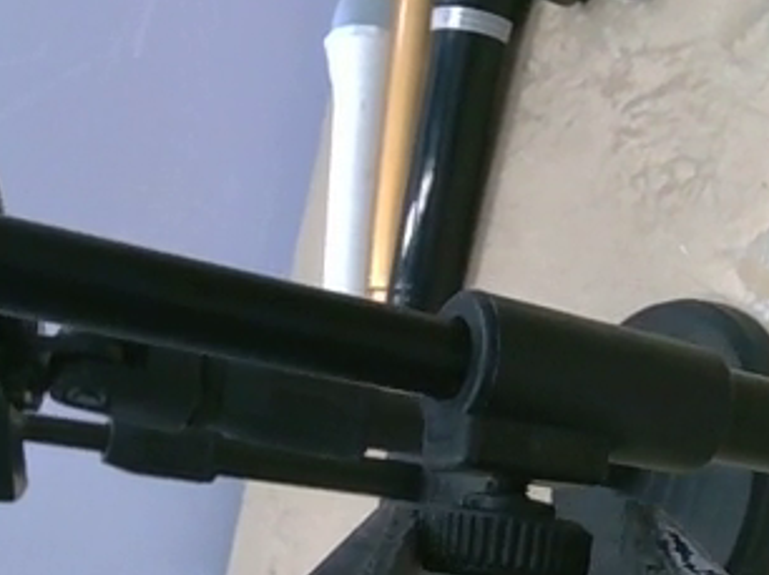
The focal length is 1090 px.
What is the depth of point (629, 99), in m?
0.415
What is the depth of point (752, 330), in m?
0.325
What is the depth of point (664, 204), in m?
0.383
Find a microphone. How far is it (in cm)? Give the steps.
Pixel: (483, 1)
Opposite edges: (427, 88), (507, 100)
Span in the image = sqrt((507 - 427)^2 + (100 - 88)^2) = 81 px
Actual span ≈ 3.7 cm
Depth = focal length * actual span / span in the image = 1090 * 3.7 / 81 = 49.8 cm
